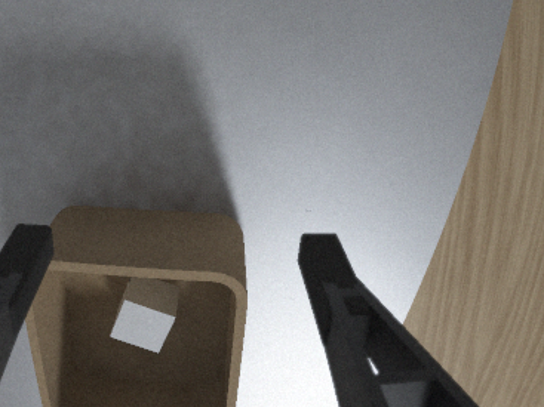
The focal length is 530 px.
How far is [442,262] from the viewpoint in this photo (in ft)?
1.019

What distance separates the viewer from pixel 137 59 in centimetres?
24.2

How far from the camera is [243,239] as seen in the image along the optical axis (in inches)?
11.27

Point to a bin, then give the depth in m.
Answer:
(125, 376), 0.326 m

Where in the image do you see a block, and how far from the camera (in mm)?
(146,313), 269 mm

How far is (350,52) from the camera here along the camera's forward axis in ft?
0.819

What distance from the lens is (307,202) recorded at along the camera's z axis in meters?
0.283

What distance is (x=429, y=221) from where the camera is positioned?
29.6 cm

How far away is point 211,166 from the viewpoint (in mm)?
269

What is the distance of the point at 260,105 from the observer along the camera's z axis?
0.258m
